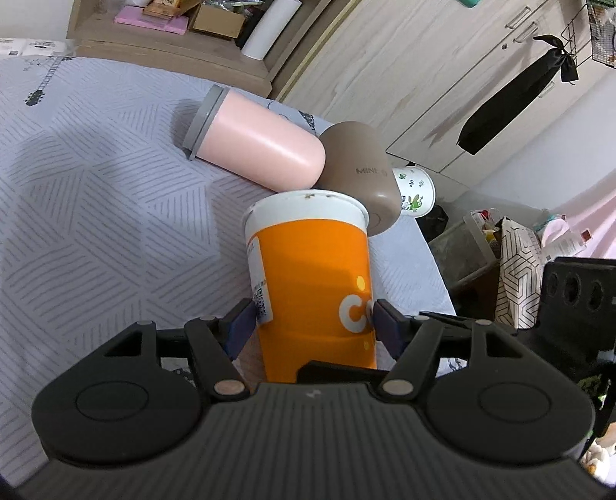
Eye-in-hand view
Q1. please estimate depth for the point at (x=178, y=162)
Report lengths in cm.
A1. around 20.6 cm

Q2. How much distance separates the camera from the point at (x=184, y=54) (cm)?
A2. around 43.8 cm

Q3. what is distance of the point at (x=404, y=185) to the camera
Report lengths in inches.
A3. around 12.3 in

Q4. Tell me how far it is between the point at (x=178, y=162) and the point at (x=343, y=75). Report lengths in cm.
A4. around 48.3 cm

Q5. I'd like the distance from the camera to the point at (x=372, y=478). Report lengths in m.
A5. around 0.034 m

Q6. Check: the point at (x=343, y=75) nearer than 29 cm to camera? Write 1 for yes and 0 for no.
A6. 0

